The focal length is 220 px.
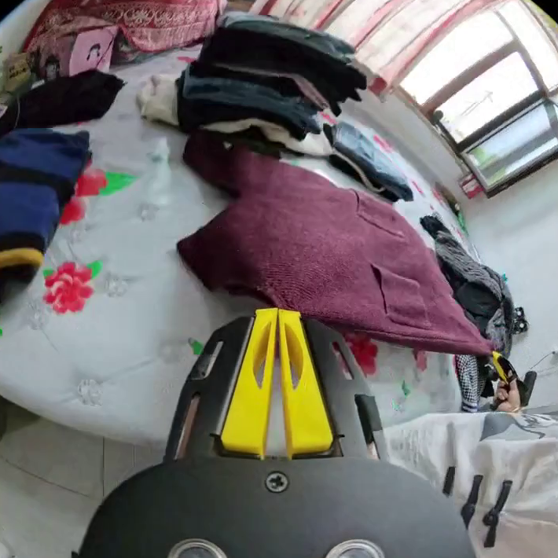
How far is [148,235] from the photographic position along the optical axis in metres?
0.317

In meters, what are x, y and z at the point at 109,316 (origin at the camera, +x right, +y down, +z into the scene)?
(-0.224, 0.042, 0.239)

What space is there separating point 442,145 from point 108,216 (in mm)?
2341

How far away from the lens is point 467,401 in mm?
566

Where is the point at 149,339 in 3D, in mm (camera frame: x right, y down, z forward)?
(-169, 74, 252)

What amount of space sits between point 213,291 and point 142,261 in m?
0.119

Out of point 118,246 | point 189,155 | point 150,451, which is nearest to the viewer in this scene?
point 150,451

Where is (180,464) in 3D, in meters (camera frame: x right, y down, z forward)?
(-0.027, 0.048, 0.042)

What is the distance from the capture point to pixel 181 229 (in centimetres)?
35.1

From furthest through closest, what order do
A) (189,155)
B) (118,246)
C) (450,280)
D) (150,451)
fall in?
(450,280)
(189,155)
(118,246)
(150,451)

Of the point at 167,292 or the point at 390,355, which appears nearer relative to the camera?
the point at 167,292

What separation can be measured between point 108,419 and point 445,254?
4.262ft

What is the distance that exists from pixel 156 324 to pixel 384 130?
2067 mm

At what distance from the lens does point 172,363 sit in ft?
0.826

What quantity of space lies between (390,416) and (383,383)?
0.077m

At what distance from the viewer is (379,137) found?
1.437 m

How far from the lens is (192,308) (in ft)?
0.985

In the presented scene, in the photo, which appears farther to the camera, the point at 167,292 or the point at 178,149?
the point at 178,149

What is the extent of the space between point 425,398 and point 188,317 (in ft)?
1.994

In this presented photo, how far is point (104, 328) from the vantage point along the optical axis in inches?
9.00

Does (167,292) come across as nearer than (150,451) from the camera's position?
No

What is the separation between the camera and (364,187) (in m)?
0.777

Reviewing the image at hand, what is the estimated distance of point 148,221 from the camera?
1.077 ft
